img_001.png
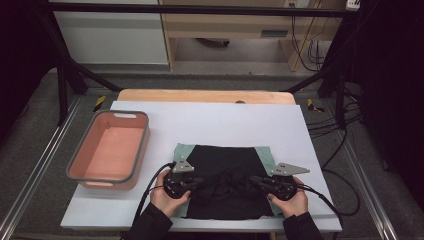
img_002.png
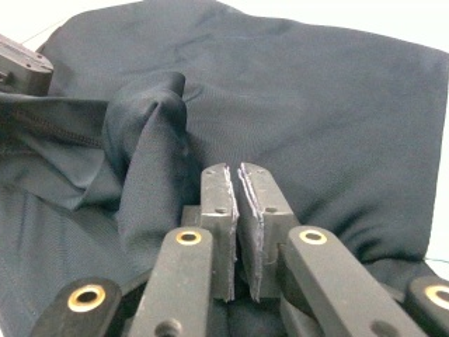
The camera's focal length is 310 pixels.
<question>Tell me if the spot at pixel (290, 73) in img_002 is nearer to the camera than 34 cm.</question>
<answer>Yep</answer>
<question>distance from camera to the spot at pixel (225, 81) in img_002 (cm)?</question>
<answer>The camera's distance to the spot at pixel (225, 81) in img_002 comes out to 18.2 cm.</answer>
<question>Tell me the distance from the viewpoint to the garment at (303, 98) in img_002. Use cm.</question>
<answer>Relative to the camera, the garment at (303, 98) in img_002 sits at a depth of 15.7 cm.</answer>
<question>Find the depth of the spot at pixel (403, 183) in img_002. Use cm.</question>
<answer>The estimated depth of the spot at pixel (403, 183) in img_002 from the camera is 10.8 cm.</answer>
